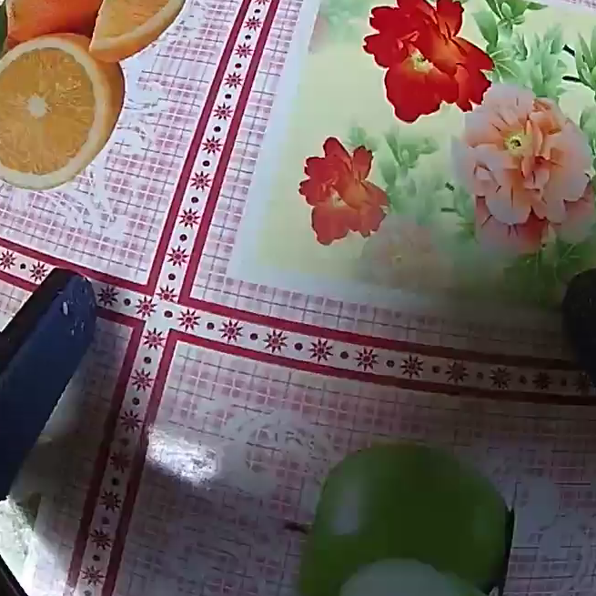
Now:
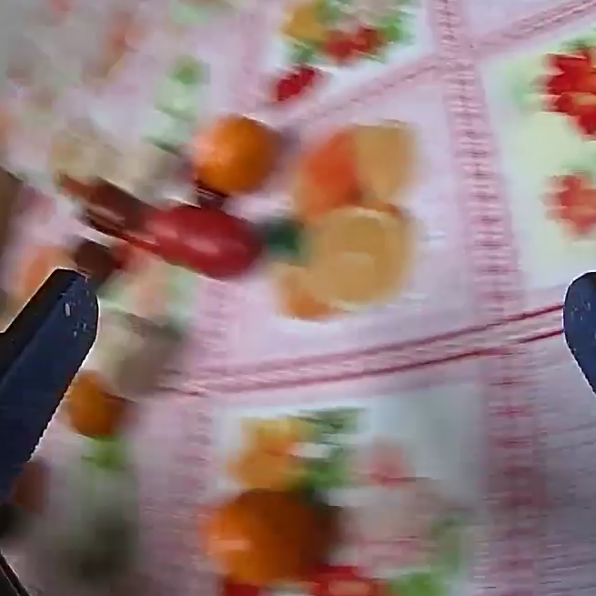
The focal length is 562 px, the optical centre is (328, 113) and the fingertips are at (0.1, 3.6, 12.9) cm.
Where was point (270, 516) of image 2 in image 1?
out of view
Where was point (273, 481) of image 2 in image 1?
out of view
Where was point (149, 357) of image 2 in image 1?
out of view
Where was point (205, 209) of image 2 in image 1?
out of view
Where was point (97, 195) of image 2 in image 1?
out of view
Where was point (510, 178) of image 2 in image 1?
[273, 109]
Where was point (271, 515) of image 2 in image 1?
out of view
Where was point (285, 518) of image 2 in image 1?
out of view
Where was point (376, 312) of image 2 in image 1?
[25, 191]
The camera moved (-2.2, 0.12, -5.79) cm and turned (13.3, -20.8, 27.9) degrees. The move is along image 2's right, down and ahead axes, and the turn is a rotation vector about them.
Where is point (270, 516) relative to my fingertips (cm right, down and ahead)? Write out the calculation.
In image 1: out of view, so can't triangulate
Depth by eye ≈ 13.0 cm
Right of the camera ≈ -1.7 cm
Down from the camera ≈ 11.6 cm
From the fingertips = (right, down, depth) − fingertips = (-1.7, 11.6, 13.0) − (0.1, 3.6, 12.9) = (-1.8, 8.0, 0.1) cm
Between the fingers? no
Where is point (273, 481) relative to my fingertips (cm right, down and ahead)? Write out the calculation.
In image 1: out of view, so can't triangulate
Depth by eye ≈ 16.4 cm
Right of the camera ≈ -1.9 cm
Down from the camera ≈ 12.8 cm
From the fingertips = (right, down, depth) − fingertips = (-1.9, 12.8, 16.4) − (0.1, 3.6, 12.9) = (-2.0, 9.2, 3.5) cm
Between the fingers? no
